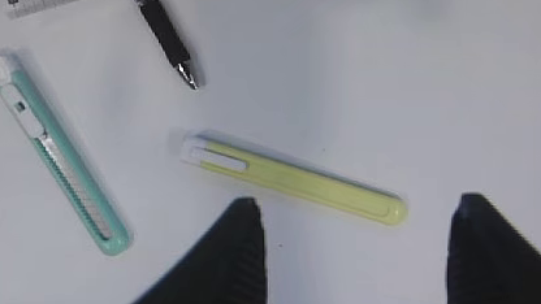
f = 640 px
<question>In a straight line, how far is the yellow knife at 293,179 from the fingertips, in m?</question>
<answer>Approx. 0.236 m.</answer>
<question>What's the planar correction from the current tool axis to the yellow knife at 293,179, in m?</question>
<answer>Left by 0.030 m, down by 0.123 m.</answer>
